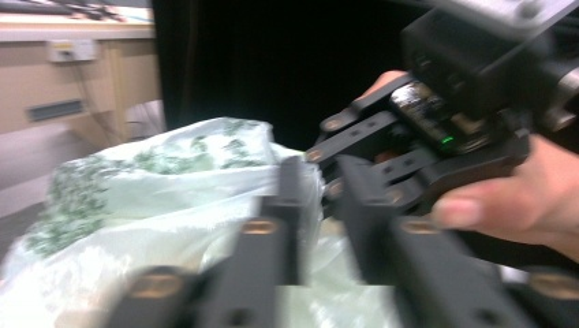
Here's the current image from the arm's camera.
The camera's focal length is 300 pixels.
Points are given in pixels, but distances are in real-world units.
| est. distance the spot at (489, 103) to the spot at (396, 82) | 56 mm |
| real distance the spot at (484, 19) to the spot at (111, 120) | 1741 mm |
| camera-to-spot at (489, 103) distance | 128 mm |
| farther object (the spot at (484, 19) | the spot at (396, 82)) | the spot at (396, 82) |
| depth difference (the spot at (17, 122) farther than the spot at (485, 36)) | 1071 mm |
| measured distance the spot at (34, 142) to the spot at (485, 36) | 2169 mm |
